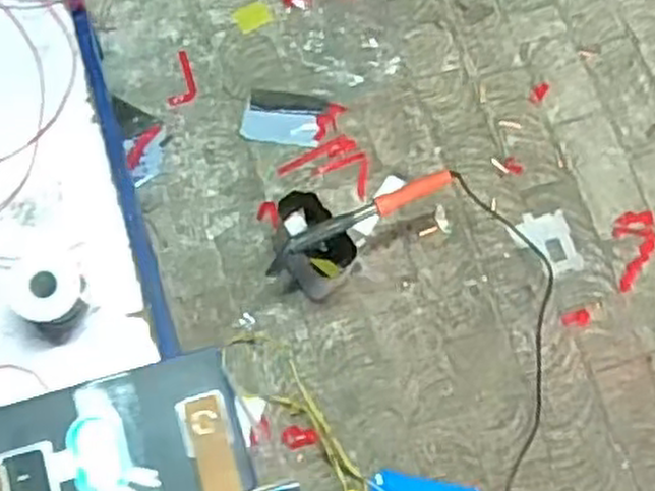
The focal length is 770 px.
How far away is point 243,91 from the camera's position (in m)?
1.452

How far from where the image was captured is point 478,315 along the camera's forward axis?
4.506 feet

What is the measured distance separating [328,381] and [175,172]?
46.9 cm

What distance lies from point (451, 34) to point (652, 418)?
2.600ft

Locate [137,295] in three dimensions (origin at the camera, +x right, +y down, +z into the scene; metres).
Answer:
(-0.153, 0.040, 0.609)

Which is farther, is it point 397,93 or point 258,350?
point 397,93

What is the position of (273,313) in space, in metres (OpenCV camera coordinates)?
(-0.096, 0.120, 1.342)

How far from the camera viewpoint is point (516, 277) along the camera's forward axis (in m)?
1.388

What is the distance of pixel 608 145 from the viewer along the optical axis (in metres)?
1.490

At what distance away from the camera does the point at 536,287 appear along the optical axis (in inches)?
54.26

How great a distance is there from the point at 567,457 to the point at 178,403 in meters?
1.055

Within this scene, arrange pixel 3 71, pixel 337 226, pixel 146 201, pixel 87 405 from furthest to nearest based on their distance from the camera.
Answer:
pixel 146 201 → pixel 337 226 → pixel 3 71 → pixel 87 405

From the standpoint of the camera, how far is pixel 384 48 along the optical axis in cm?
150.3

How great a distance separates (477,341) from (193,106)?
2.202 feet

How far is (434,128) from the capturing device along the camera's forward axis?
4.807 ft

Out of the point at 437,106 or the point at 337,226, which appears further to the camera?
the point at 437,106

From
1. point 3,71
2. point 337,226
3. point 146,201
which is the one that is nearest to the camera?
point 3,71

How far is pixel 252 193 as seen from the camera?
4.591ft

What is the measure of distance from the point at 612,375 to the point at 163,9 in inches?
41.98

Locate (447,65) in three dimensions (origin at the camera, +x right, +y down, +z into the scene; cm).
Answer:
(22.5, -34.1, 150.4)

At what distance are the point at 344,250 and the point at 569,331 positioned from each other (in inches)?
16.73

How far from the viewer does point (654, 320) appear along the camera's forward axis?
1404 mm
